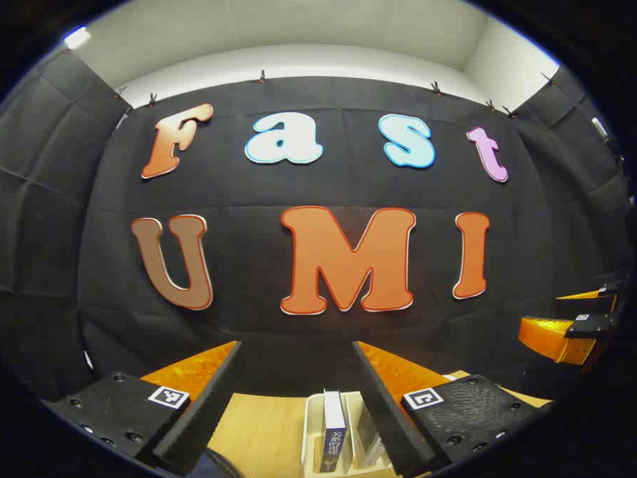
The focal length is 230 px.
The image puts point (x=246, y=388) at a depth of 59 centimeters.
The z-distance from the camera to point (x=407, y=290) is 59 centimeters.
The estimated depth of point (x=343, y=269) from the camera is 59 centimeters.
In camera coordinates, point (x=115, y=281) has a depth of 53 centimeters.
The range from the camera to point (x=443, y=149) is 64 centimeters.
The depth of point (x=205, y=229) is 58 centimeters.
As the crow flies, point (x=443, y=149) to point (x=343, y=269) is 58 centimeters.
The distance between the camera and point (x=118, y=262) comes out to 55 centimeters.
